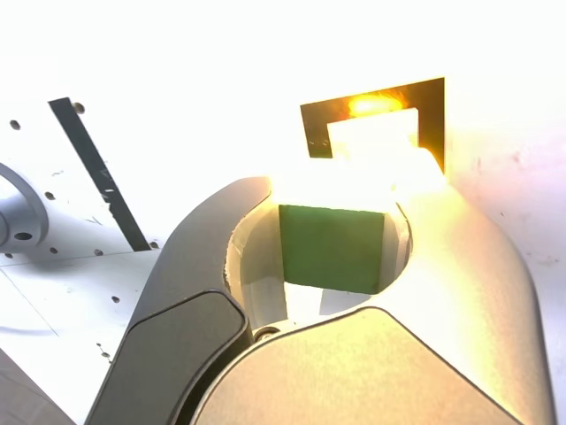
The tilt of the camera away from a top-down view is 33°.
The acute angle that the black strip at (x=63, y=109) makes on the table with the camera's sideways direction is 75°.
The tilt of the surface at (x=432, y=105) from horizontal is 0°.
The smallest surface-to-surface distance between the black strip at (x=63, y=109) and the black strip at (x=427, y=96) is 173 millimeters.
